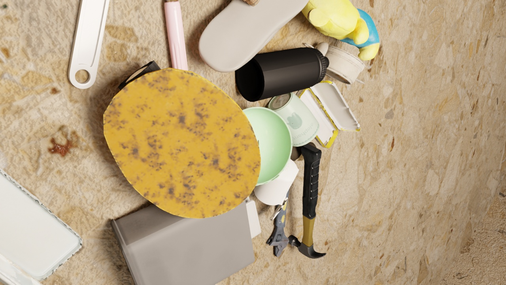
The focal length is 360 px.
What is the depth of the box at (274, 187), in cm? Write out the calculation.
Edges: (259, 200), (298, 169)
True size parallel to the image plane: about 11.3 cm
Apparent size = sqrt((298 - 259)^2 + (200 - 169)^2) = 50 px
Distance from the camera = focal length * true size / apparent size = 360 * 11.3 / 50 = 81.4 cm
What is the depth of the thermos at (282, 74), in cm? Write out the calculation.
Edges: (235, 82), (328, 59)
True size parallel to the image plane: about 19.3 cm
Apparent size = sqrt((328 - 235)^2 + (82 - 59)^2) = 96 px
Distance from the camera = focal length * true size / apparent size = 360 * 19.3 / 96 = 72.4 cm
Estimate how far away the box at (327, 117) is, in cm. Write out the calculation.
Edges: (299, 91), (330, 147)
True size parallel to the image plane: about 15.6 cm
Apparent size = sqrt((330 - 299)^2 + (147 - 91)^2) = 64 px
Distance from the camera = focal length * true size / apparent size = 360 * 15.6 / 64 = 87.8 cm
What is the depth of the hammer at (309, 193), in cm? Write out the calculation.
Edges: (306, 144), (311, 258)
True size parallel to the image plane: about 27.8 cm
Apparent size = sqrt((311 - 306)^2 + (258 - 144)^2) = 114 px
Distance from the camera = focal length * true size / apparent size = 360 * 27.8 / 114 = 87.8 cm
